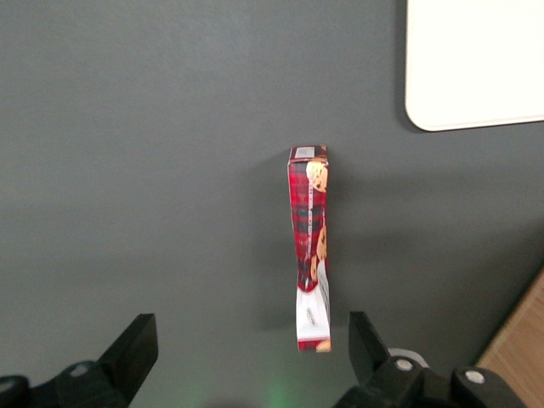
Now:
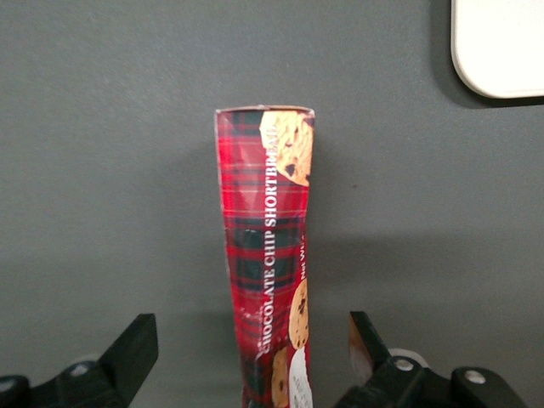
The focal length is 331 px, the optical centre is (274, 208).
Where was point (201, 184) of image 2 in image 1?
[272, 172]
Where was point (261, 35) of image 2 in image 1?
[301, 92]
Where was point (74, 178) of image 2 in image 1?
[208, 173]
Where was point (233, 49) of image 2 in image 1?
[286, 101]
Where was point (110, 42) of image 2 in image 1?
[222, 102]
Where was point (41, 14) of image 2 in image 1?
[187, 91]
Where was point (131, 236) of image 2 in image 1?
[238, 201]
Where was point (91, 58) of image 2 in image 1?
[213, 111]
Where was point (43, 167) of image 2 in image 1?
[192, 168]
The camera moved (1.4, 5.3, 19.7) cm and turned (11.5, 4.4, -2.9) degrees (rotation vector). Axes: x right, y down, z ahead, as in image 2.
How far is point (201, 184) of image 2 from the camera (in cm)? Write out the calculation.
Same point in image 1: (272, 172)
Lens distortion: small
With the camera's turn undone = (272, 172) rotated by (-11.5, -4.4, 2.9) degrees = (247, 238)
Parallax in y = 238 − 184 = 54 px
Pixels from centre = 238 − 208 = 30 px
Depth = (focal length × move down − pixels from centre × move ahead) ÷ parallax = (331 × 5.3 − 30 × 19.7) ÷ 54 = (1754.3 − 591) ÷ 54 = 1163.3 ÷ 54 = 21.5 cm
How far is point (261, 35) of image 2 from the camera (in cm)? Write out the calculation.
Same point in image 1: (301, 92)
Lens distortion: small
With the camera's turn undone = (301, 92) rotated by (-11.5, -4.4, 2.9) degrees = (279, 164)
Parallax in y = 164 − 35 = 129 px
Pixels from centre = 164 − 208 = -44 px
Depth = (focal length × move down − pixels from centre × move ahead) ÷ parallax = (331 × 5.3 − (-44) × 19.7) ÷ 129 = (1754.3 − (-866.8)) ÷ 129 = 2621.1 ÷ 129 = 20.3 cm
